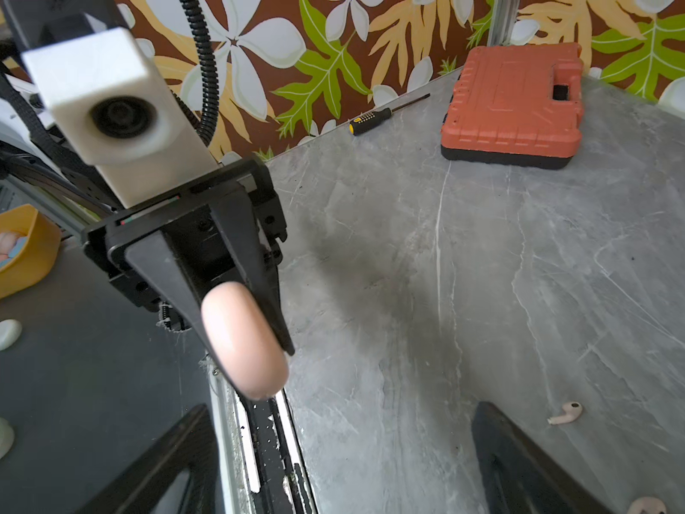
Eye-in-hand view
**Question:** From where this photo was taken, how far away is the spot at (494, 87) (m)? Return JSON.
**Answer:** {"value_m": 0.501}

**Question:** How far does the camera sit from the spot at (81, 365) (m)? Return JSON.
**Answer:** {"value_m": 0.430}

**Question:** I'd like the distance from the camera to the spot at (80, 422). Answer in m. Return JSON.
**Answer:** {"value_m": 0.381}

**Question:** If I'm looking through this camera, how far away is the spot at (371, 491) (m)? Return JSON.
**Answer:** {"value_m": 0.286}

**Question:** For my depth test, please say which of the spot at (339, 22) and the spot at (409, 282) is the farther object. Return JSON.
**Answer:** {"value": "spot at (339, 22)"}

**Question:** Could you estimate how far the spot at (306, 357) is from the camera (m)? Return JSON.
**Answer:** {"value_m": 0.370}

